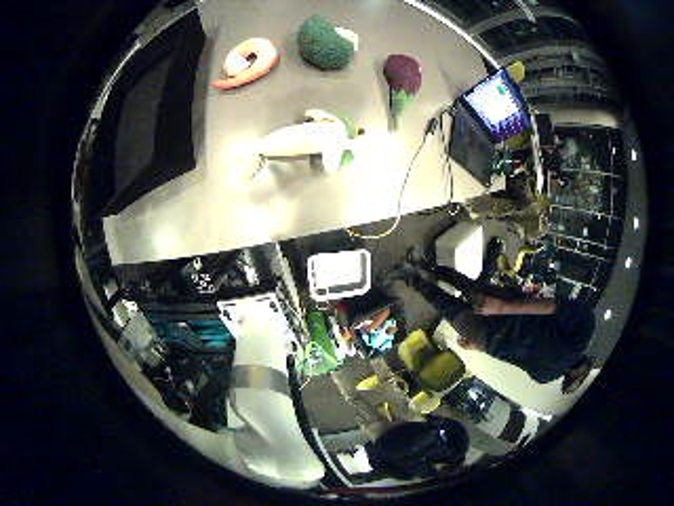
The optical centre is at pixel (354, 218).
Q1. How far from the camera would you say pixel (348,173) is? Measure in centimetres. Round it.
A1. Approx. 36 centimetres.

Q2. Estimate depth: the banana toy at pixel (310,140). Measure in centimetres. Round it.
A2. Approx. 27 centimetres.

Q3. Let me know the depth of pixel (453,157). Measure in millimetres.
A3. Approx. 474 millimetres.

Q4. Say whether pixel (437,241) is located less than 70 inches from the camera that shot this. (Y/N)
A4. Y.

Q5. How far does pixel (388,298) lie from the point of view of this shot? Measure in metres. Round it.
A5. Approx. 1.04 metres.

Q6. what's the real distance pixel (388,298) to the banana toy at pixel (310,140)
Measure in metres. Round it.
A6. Approx. 1.12 metres.

